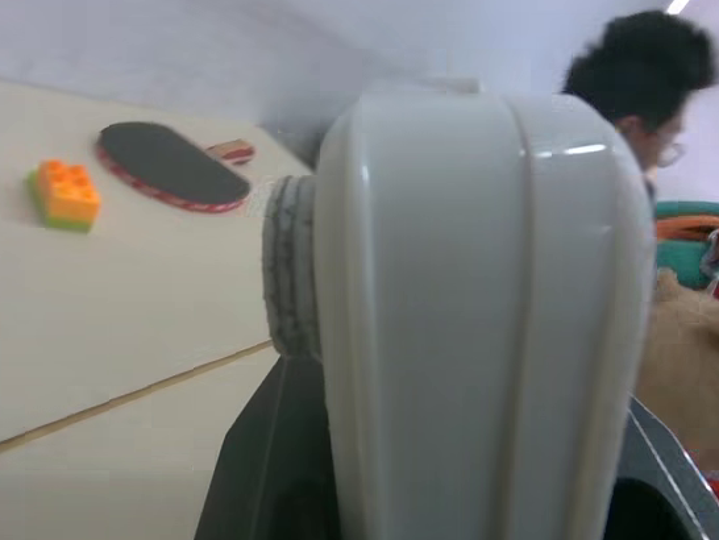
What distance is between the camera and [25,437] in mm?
226

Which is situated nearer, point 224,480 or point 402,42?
point 224,480

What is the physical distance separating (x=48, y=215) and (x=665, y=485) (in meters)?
0.361

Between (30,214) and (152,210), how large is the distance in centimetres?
9.0

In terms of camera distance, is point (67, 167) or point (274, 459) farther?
point (67, 167)

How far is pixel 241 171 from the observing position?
1.810ft

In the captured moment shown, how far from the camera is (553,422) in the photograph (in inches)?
2.39

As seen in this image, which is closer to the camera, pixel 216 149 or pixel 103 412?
pixel 103 412

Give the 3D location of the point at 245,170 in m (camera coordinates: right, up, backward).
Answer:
(-0.122, 0.106, -0.559)

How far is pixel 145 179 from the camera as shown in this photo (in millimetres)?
423

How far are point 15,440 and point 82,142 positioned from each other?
0.914ft

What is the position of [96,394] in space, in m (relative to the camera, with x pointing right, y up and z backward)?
(-0.133, -0.063, -0.260)

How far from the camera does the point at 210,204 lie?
45.5cm

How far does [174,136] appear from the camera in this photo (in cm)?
51.7

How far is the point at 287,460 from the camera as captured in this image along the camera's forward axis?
6.2 centimetres

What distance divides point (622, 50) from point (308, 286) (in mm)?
1011

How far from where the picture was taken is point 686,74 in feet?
2.804

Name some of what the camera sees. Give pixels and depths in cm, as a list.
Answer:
- orange brick [62,191]: 33.2 cm
